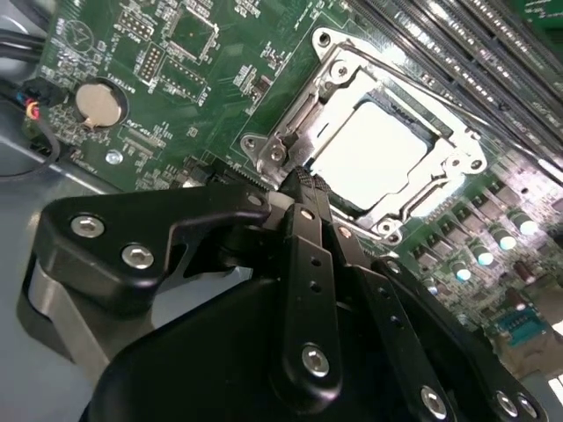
Prompt: Distance of the coin battery at (98,105) from the lens? Tell me briefly.
Response: Close to 6.1in.

Prompt: Estimate the distance between the camera and the cpu cover at (457,168). Tell me briefly.
Response: Estimated at 6.4in.

Prompt: How far is pixel (128,275) from where the picture was taken? Answer in a sentence.
Response: That's 2.6in.

Prompt: Say the depth of pixel (74,67). Answer in a sentence.
Response: The camera is 6.0in from pixel (74,67).

Prompt: i need the depth for pixel (252,376)
Answer in a sentence.
Response: It's about 2.4in away.

